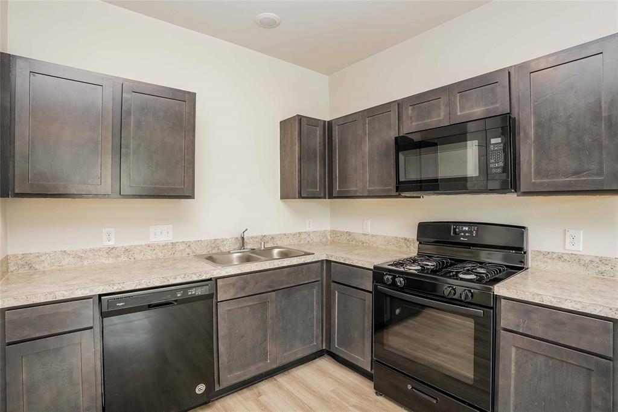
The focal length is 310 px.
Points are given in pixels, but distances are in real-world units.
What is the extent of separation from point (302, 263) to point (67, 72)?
201cm

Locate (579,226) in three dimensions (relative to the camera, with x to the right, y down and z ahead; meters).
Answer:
(1.65, 0.12, 1.89)

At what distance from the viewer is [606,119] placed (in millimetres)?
1539

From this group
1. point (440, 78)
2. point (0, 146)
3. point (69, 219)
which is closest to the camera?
point (0, 146)

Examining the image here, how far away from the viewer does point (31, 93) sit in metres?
1.74

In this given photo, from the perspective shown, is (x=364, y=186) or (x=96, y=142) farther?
(x=364, y=186)

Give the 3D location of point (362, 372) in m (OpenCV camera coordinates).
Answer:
(0.43, 1.33, 2.47)

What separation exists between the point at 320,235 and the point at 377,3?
88.2 inches

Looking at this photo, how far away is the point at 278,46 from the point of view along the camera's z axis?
294 cm

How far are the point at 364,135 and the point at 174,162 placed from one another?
1.56m

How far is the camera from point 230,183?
288 cm

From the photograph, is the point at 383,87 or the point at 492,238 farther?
the point at 383,87

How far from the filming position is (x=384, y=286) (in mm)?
2184

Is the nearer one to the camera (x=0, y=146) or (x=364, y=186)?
(x=0, y=146)

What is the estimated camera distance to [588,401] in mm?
1383

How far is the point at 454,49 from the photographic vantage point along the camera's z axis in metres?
2.49

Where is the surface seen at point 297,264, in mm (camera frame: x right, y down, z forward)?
(-92, 477, 2537)

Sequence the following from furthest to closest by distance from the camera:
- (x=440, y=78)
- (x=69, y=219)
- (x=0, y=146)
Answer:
(x=440, y=78)
(x=69, y=219)
(x=0, y=146)

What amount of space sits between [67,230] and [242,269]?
123 cm

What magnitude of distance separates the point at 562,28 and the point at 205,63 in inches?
103

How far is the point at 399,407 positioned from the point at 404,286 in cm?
86

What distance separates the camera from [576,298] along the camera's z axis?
1428 millimetres

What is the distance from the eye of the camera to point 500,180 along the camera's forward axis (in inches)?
72.2
